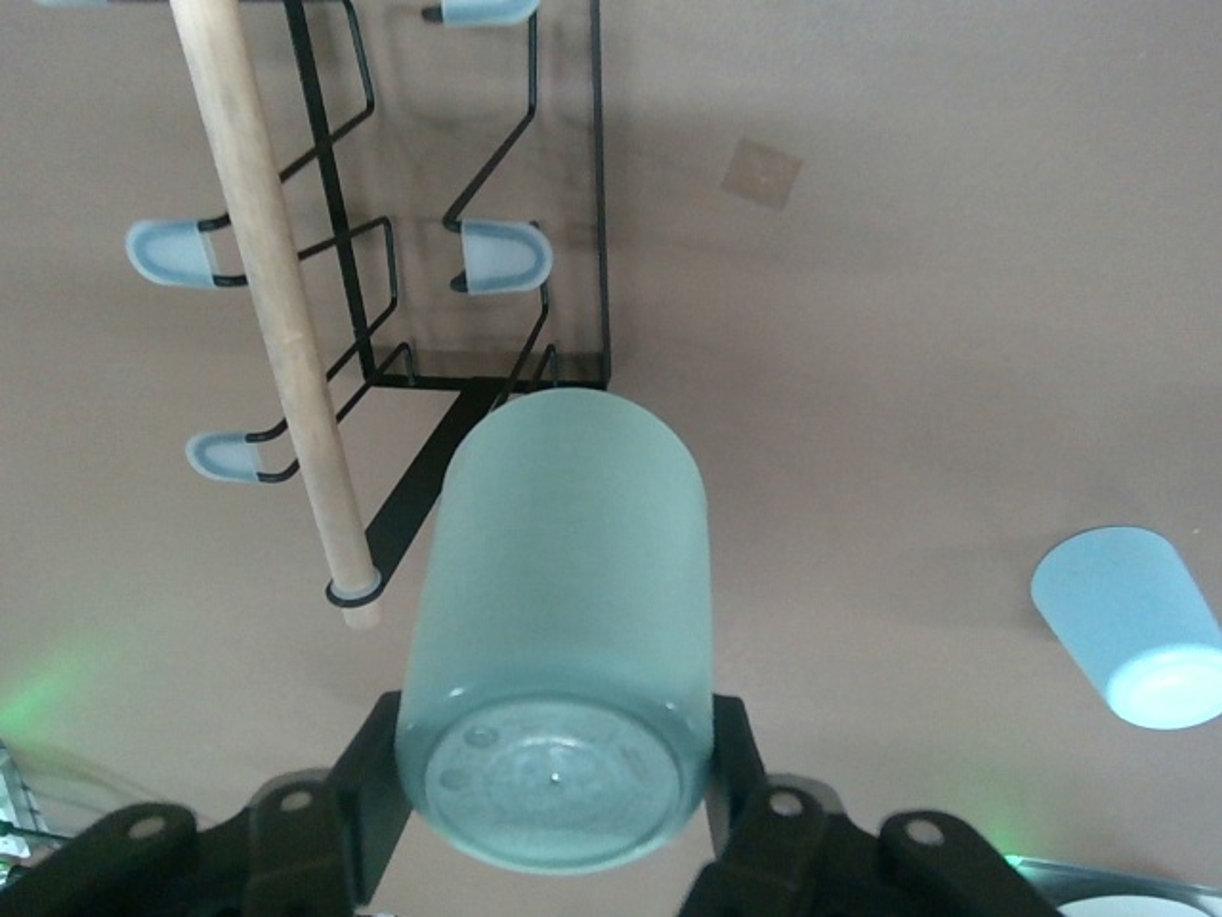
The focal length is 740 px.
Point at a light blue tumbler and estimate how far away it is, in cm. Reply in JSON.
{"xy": [554, 746], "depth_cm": 12.9}
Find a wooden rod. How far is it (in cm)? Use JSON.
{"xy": [340, 524], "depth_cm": 22.9}
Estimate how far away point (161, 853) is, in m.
0.101
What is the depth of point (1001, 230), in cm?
32.6
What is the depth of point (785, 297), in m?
0.354
